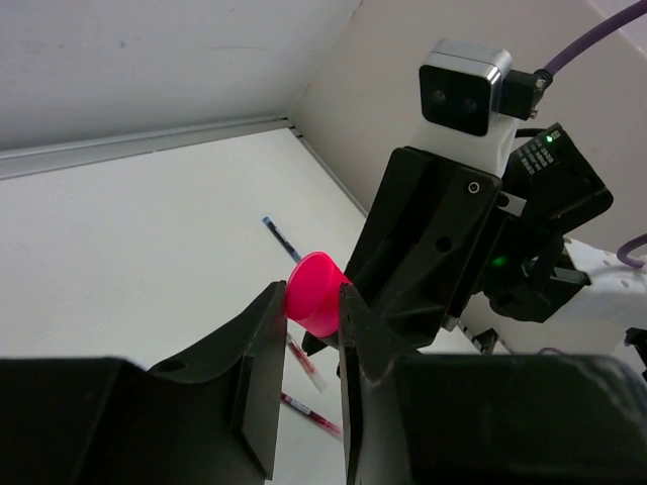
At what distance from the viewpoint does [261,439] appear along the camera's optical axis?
9.7 cm

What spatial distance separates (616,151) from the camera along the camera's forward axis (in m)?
0.70

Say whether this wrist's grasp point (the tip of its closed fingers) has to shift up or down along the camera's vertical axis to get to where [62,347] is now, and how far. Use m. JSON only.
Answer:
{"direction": "down", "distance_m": 0.090}

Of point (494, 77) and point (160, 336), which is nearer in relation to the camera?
point (494, 77)

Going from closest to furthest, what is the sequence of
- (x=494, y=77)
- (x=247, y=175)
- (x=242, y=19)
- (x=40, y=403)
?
(x=40, y=403), (x=494, y=77), (x=242, y=19), (x=247, y=175)

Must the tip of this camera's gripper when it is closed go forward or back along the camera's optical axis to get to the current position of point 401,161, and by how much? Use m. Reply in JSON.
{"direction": "forward", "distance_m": 0.072}

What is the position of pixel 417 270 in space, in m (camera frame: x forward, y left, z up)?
(0.203, -0.046, -0.014)

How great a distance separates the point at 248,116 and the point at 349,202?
0.985 feet

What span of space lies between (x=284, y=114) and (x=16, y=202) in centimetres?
66.9

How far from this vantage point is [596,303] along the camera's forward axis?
1.080ft

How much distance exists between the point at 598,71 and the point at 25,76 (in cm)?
85.5

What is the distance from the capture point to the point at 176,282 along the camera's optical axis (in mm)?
529

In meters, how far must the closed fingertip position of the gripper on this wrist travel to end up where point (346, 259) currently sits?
0.63

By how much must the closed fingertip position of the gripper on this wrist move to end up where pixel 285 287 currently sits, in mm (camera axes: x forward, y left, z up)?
(0, 9, 2)

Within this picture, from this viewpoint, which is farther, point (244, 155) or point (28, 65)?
point (244, 155)

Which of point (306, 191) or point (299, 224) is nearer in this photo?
point (299, 224)

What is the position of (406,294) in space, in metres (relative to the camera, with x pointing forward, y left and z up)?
(0.203, -0.041, -0.026)

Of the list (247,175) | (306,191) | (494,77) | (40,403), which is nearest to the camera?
(40,403)

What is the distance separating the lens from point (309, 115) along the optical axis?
3.291ft

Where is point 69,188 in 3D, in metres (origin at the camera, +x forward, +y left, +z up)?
(0.513, 0.337, 0.071)

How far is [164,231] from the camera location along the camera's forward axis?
1.847 ft

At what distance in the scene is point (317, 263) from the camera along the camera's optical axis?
143 mm

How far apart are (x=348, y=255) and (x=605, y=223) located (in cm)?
49.2

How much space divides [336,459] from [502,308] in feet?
1.09

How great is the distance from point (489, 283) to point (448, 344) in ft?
1.80

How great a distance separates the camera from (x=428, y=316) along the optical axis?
0.732 ft

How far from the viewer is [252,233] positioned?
0.66 m
